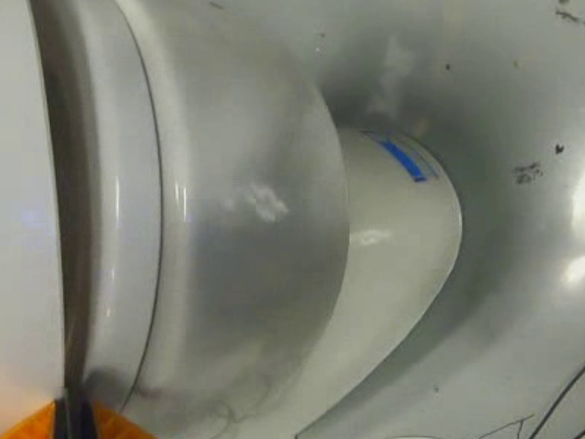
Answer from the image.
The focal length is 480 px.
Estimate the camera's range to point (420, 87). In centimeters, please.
53.9 centimeters or so.
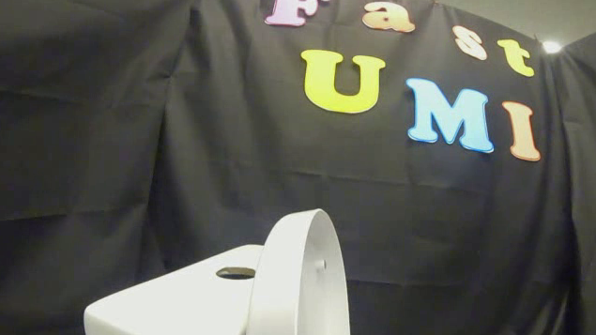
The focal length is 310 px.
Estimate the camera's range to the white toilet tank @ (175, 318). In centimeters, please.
16.6 centimeters or so.
